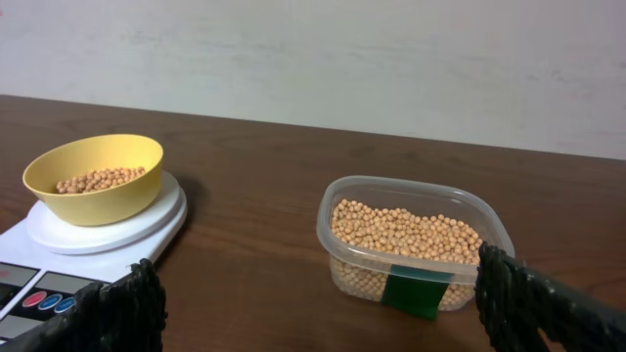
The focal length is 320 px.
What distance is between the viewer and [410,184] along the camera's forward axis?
0.326m

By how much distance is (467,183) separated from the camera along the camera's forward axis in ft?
1.572

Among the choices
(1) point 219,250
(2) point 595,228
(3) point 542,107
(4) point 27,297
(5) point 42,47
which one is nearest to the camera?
(4) point 27,297

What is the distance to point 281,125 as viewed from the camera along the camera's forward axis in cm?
62.2

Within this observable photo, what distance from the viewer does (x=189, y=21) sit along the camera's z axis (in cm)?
55.8

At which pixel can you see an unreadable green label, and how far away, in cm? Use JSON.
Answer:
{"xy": [416, 291], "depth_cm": 25.3}

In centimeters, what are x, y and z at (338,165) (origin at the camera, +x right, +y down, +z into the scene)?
(4.5, -1.4, 50.1)

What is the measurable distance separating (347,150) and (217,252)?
11.80 inches

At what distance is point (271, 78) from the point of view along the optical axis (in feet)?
1.927

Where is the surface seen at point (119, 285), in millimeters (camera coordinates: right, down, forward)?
(-48, 28, 79)

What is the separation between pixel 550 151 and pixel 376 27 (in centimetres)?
39.6

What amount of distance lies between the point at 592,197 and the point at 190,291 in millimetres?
560

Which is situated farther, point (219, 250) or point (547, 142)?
point (547, 142)

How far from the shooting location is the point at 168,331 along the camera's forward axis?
0.254 metres

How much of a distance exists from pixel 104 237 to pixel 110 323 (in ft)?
0.856

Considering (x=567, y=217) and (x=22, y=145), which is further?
(x=22, y=145)

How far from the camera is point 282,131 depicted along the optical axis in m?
0.600

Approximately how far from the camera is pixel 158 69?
0.608 m
